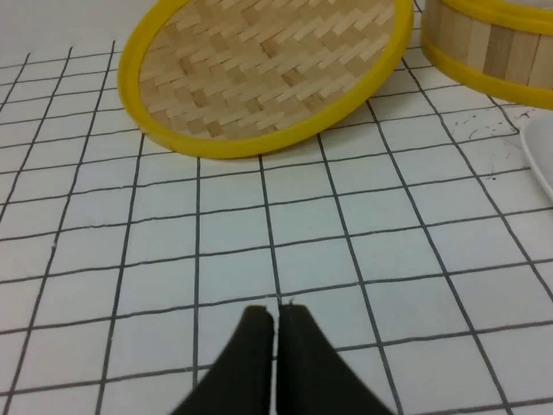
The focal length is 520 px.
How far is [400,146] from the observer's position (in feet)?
1.267

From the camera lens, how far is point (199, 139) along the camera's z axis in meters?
0.397

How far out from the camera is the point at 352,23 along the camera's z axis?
1.461ft

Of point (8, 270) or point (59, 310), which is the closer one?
point (59, 310)

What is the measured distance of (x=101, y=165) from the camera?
1.321 ft

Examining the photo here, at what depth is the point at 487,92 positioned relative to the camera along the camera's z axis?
42.7 cm

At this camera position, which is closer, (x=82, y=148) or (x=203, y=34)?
(x=82, y=148)

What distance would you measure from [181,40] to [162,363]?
0.338m

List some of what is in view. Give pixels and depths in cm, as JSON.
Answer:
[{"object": "gridded table", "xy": [66, 231], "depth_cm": 34.9}]

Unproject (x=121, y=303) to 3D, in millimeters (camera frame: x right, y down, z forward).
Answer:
(-89, 55, 297)

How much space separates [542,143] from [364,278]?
0.157 metres

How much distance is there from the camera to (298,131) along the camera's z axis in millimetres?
373

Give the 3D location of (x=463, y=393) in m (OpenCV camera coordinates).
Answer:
(0.085, 0.085, 0.239)

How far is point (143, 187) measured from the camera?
37.7cm

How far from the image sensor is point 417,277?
0.293 meters

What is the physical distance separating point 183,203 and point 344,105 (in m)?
0.133

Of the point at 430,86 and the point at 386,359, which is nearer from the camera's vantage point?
the point at 386,359

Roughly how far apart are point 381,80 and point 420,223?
11.8cm
